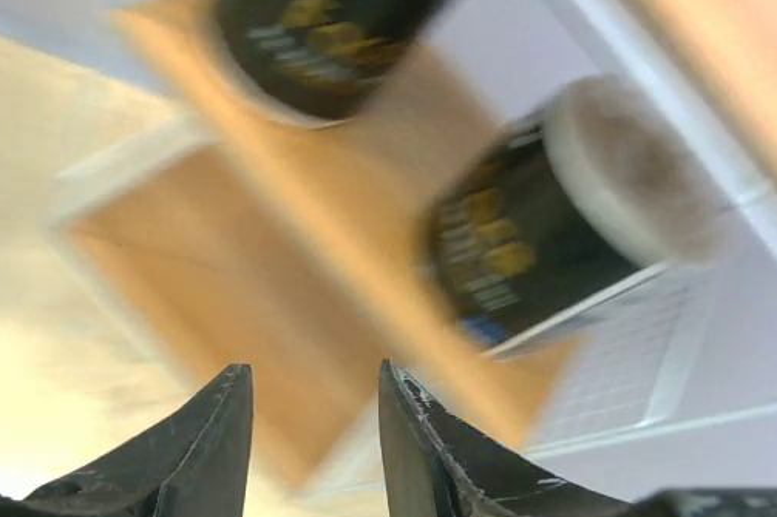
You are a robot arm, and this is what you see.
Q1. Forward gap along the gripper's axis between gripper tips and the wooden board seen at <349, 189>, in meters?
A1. 0.164 m in the pointing direction.

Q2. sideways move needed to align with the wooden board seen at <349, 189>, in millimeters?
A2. 17 mm to the right, approximately.

